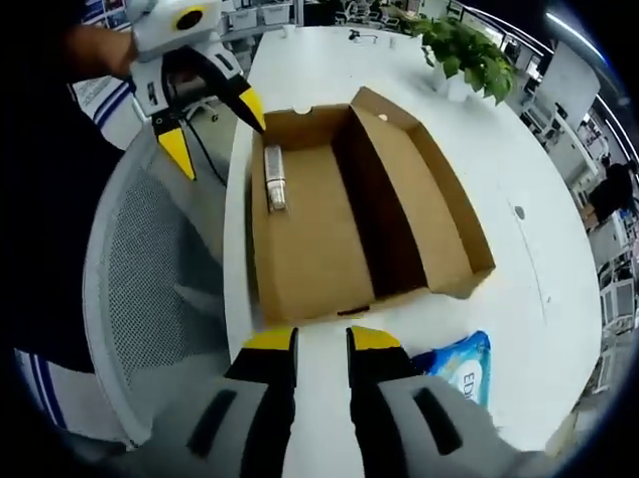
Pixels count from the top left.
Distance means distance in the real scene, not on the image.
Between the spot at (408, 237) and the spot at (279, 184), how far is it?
Best guess: 0.190 meters.
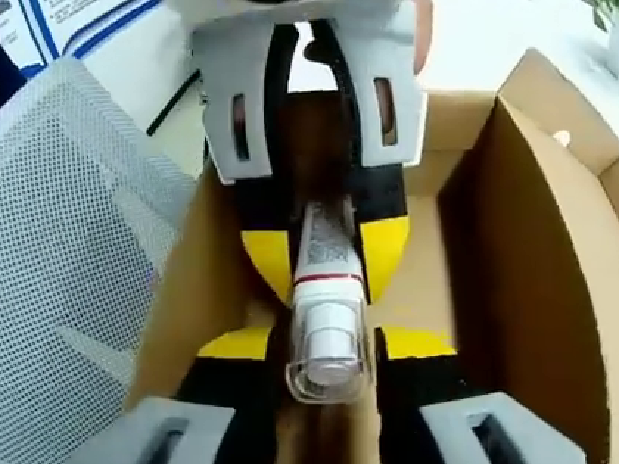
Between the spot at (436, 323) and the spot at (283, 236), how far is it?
Best guess: 0.107 meters.
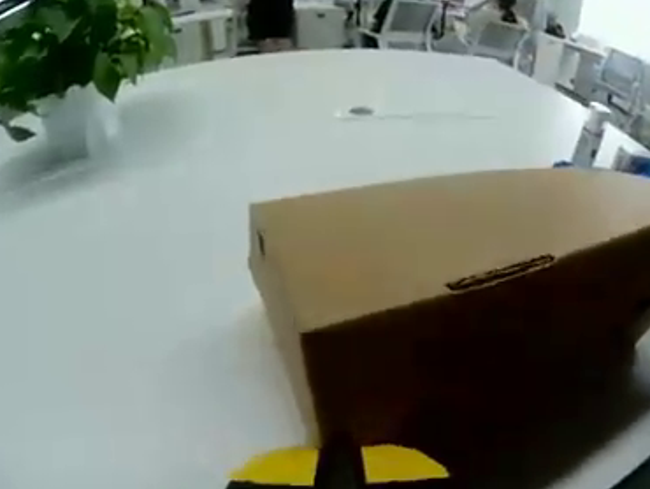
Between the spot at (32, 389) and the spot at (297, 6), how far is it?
Best guess: 3.207 meters.
